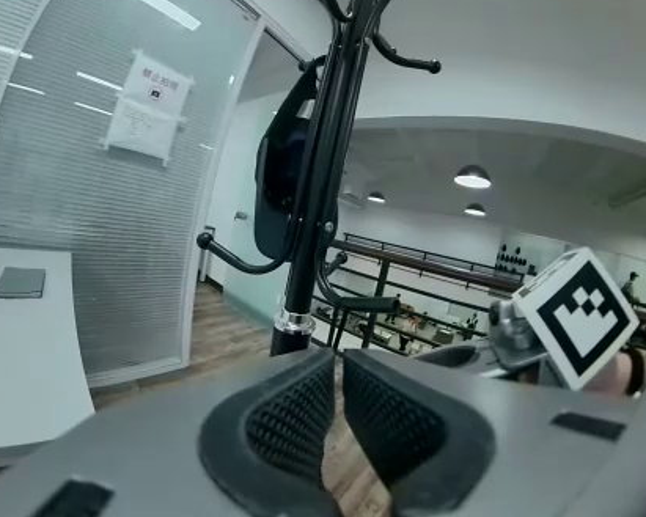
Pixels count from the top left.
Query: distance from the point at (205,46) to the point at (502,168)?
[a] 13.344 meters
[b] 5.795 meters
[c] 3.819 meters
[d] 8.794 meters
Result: c
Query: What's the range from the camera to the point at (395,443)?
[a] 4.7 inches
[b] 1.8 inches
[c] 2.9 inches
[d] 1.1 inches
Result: c
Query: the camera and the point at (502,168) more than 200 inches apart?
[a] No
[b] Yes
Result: a
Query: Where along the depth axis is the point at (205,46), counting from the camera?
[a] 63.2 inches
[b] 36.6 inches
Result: b
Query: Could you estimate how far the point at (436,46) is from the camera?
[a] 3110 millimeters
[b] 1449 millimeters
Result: b
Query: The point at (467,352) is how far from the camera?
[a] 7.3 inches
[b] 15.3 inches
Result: a
